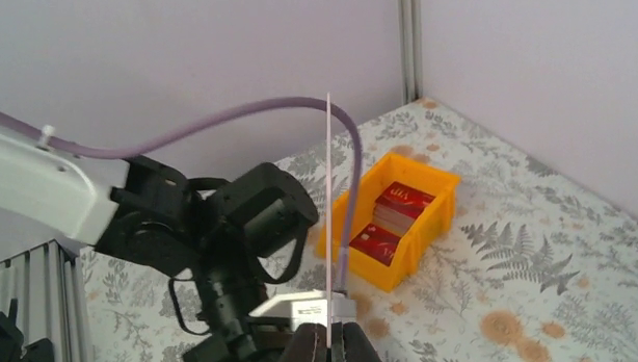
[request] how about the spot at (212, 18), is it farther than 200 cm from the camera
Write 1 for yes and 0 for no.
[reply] 0
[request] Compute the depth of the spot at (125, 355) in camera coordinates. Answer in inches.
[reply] 22.0
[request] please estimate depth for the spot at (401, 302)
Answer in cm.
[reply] 55.2
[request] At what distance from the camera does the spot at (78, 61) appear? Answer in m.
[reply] 0.629
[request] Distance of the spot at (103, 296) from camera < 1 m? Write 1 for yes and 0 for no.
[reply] 1
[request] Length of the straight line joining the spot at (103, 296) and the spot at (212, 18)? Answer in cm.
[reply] 44.2
